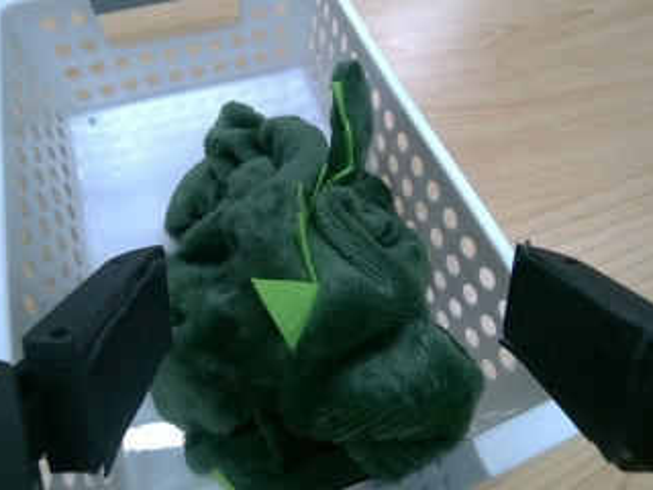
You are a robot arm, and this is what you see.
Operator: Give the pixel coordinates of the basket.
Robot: x=13, y=184
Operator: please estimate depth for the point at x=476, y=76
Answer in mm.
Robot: around 318 mm
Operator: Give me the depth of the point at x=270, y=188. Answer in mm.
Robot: around 129 mm
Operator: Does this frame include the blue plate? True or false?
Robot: false
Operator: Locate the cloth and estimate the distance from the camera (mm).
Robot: x=309, y=337, 106 mm
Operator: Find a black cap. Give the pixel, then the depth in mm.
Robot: I don't see the black cap anywhere in the frame.
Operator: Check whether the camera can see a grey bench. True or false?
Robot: false
